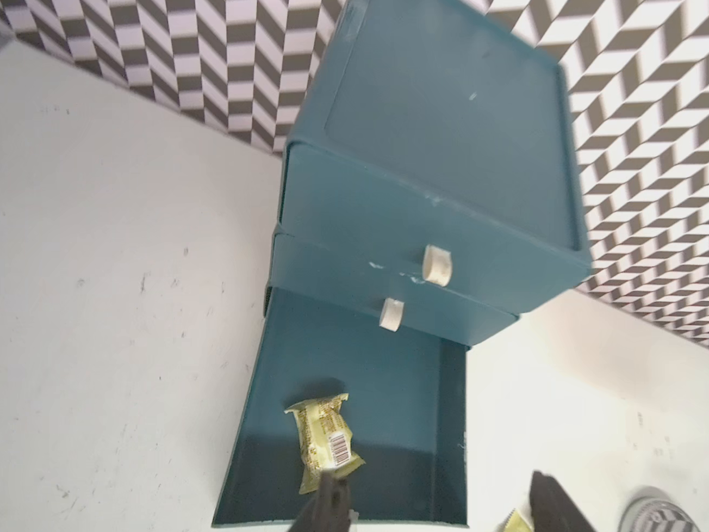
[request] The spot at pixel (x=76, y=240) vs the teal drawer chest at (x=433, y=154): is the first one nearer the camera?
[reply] no
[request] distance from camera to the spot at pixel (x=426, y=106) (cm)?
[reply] Roughly 21.7 cm.
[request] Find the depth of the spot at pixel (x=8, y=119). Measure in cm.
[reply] 39.9 cm from the camera.
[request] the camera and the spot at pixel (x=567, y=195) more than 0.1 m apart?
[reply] yes
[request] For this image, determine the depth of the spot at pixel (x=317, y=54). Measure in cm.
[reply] 36.6 cm.
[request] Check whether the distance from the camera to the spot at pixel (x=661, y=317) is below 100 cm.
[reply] yes
